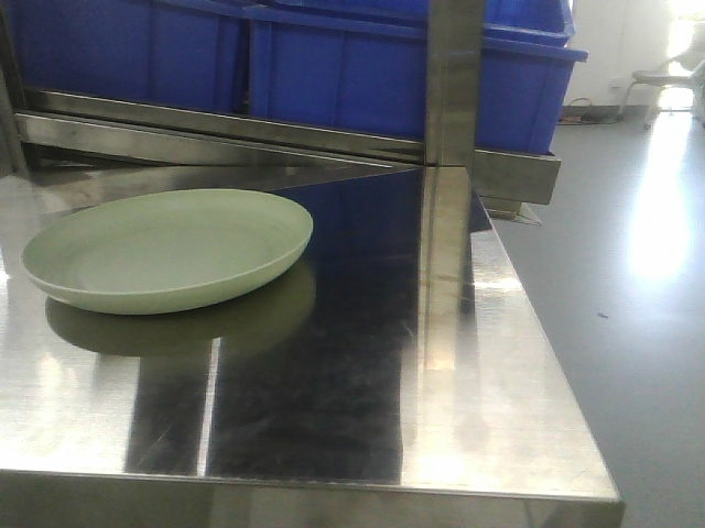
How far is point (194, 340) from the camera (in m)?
0.371
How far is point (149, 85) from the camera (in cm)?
85.0
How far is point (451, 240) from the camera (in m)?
0.765
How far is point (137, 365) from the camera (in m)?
0.365
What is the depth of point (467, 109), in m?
0.706
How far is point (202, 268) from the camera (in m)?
0.432
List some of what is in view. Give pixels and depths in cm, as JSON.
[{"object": "stainless steel shelf post", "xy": [454, 29], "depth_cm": 67.2}, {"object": "stainless steel shelf rail", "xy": [69, 151], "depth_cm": 83.5}]
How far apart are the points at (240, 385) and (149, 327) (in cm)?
10.7
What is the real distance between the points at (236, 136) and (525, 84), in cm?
42.4
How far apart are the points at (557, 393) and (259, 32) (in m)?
0.666
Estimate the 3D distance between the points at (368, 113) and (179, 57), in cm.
31.2
